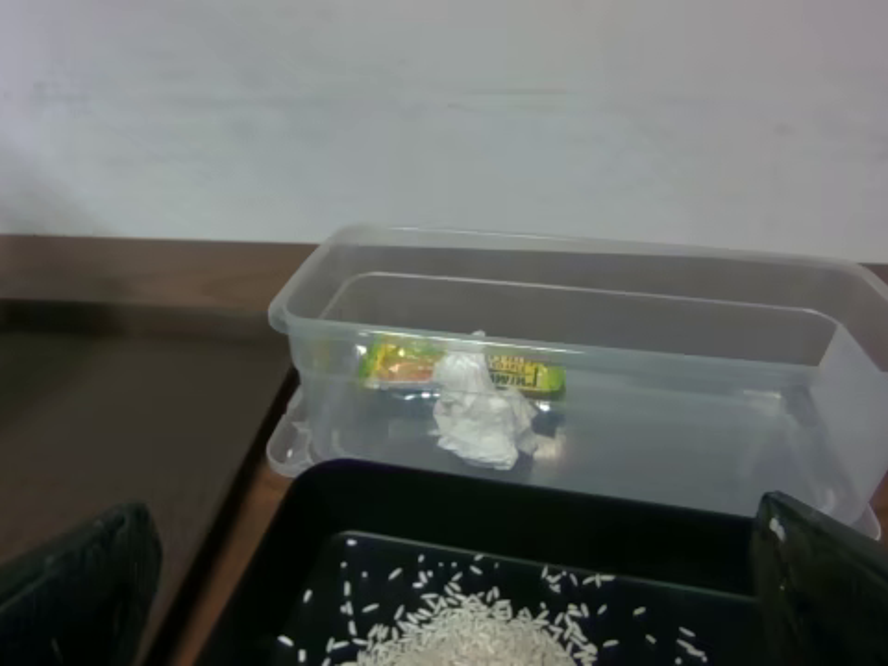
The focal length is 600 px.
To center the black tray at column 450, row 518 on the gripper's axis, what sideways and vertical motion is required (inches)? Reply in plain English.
You'd move 0.1 inches right and 5.0 inches down.

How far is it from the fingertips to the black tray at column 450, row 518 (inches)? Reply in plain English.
About 7.7 inches.

